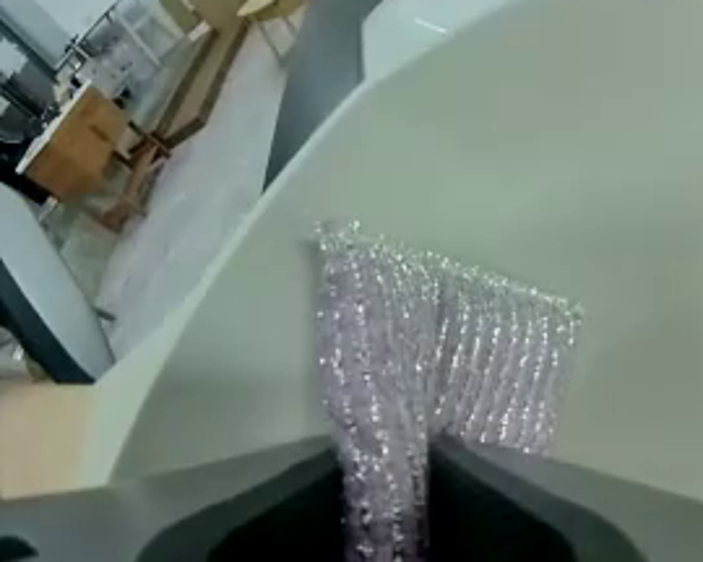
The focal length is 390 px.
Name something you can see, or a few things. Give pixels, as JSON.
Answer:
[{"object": "silvery mesh scrubber", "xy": [420, 373]}]

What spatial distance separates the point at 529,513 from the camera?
0.209 ft

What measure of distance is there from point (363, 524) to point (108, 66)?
4.618 m

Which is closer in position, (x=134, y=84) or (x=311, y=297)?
(x=311, y=297)

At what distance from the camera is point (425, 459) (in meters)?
0.093

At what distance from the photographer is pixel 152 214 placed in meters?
2.385

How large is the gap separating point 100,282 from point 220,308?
2762mm

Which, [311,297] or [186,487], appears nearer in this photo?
[186,487]

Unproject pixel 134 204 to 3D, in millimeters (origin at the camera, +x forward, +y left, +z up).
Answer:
(2418, 1424, 473)

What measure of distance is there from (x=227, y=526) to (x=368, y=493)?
37 millimetres

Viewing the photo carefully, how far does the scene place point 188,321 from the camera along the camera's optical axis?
0.087m

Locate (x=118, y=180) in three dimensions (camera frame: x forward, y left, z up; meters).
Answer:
(2.498, 1.611, 0.652)

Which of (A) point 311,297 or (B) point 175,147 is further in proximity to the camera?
(B) point 175,147

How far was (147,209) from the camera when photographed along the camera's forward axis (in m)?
2.470

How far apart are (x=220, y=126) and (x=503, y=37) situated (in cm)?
275.2

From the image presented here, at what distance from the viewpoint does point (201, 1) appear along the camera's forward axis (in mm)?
3185

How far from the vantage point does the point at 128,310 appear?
6.677 feet

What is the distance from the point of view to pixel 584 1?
0.247ft
